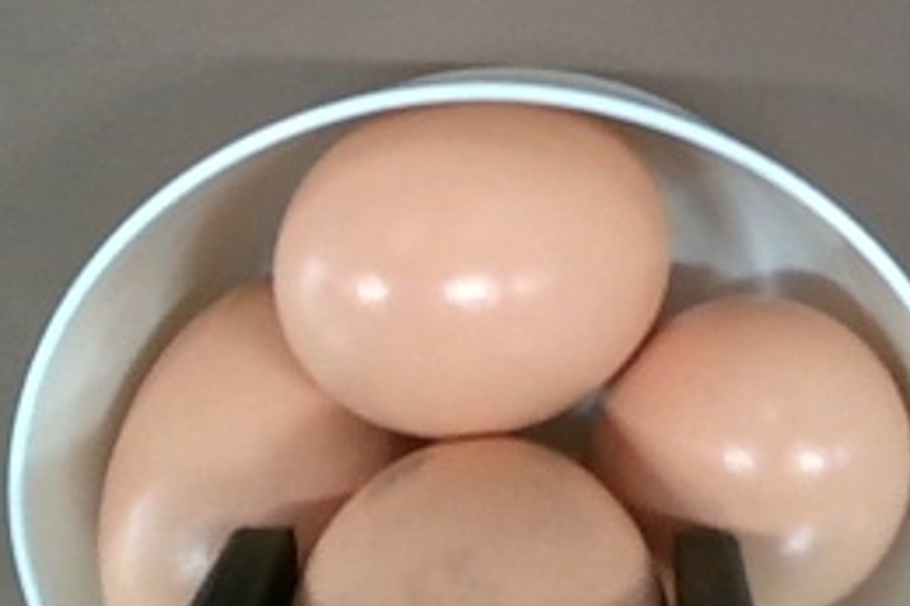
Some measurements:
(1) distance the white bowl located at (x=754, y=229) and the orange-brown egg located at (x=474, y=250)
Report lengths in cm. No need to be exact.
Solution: 5 cm.
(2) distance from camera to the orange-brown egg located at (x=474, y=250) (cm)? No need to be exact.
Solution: 15 cm.
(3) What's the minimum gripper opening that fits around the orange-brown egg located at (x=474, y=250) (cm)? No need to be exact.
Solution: 5 cm.
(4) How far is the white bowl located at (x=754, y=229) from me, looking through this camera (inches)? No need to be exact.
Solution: 7 in.
